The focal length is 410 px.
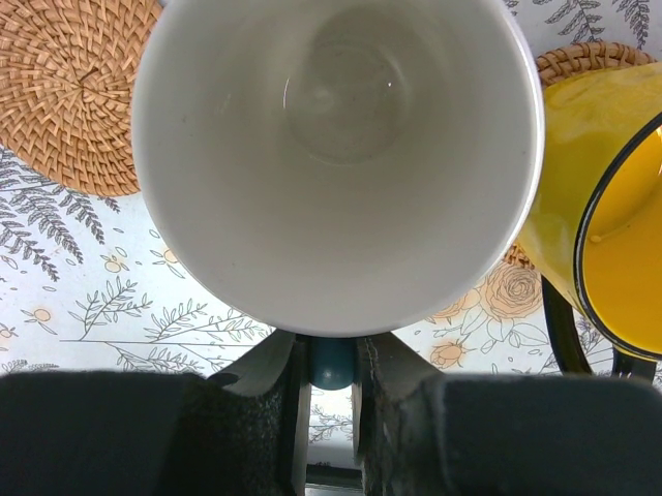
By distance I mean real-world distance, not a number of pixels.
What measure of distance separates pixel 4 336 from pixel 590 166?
29.7cm

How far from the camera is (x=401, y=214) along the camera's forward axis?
0.111 meters

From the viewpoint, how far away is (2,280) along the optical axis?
0.217 m

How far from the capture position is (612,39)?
172 mm

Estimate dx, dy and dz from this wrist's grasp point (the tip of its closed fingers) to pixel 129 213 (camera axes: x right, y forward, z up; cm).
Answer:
(-10.2, 5.3, 3.8)

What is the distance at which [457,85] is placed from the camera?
0.331 feet

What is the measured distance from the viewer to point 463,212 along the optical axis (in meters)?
0.095

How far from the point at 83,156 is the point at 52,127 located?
0.017 meters

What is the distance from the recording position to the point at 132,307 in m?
0.225

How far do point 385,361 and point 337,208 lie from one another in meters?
0.053

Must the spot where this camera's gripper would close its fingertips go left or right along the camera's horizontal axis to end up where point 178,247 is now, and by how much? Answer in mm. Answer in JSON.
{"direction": "left", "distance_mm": 32}

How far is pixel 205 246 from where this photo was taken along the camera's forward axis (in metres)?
0.089

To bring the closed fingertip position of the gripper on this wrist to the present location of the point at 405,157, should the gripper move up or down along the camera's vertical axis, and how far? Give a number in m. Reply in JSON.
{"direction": "up", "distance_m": 0.049}

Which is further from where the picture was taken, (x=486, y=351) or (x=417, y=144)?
(x=486, y=351)

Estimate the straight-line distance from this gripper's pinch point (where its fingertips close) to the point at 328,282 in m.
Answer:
0.053

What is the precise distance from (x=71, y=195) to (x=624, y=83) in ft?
0.762

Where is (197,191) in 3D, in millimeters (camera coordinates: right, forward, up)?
(-31, 90, 14)

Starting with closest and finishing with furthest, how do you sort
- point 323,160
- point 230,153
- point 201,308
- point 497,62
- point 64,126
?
1. point 497,62
2. point 230,153
3. point 323,160
4. point 64,126
5. point 201,308

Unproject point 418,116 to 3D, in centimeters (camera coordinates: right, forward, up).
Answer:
(2.7, 12.8, 4.3)

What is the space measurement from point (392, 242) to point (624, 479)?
78 mm

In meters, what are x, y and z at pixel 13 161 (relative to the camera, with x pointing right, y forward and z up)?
(-0.154, 0.192, 0.044)

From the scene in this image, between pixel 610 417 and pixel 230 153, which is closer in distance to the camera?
pixel 610 417

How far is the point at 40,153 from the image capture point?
0.184m

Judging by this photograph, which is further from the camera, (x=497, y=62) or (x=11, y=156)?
(x=11, y=156)

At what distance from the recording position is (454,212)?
9.8 cm

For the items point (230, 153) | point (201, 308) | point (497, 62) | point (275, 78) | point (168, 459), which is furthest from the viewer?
point (201, 308)
